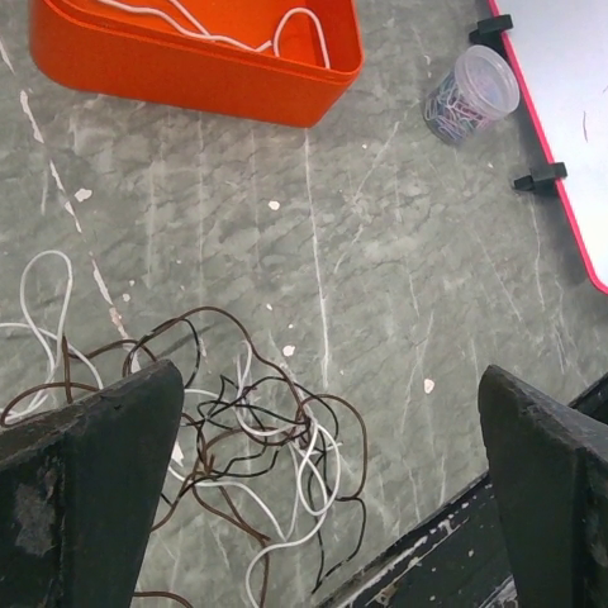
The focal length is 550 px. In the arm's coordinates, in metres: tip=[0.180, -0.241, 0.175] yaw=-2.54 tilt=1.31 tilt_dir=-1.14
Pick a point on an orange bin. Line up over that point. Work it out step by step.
Orange bin: pixel (112, 51)
Going straight down, the gripper lands at: (166, 438)
Error right in the image: about -0.065 m
Error up in the image: about 0.185 m
Image right, in the arm's axes = (cos(yaw), sin(yaw)) = (cos(-2.54), sin(-2.54)) = (-0.824, -0.566)
Image up, in the arm's axes = (-sin(yaw), cos(yaw)) = (0.566, -0.824)
Move = error right * image right + error up * image up = -0.065 * (-0.824, -0.566) + 0.185 * (0.566, -0.824) = (0.158, -0.116) m
Goal = tip + move = (0.180, -0.241) + (0.158, -0.116) = (0.338, -0.357) m
Length of the move = sqrt(0.158^2 + (-0.116)^2) = 0.196 m
Already lined up (within 0.02 m)? 0.196 >= 0.02, so no
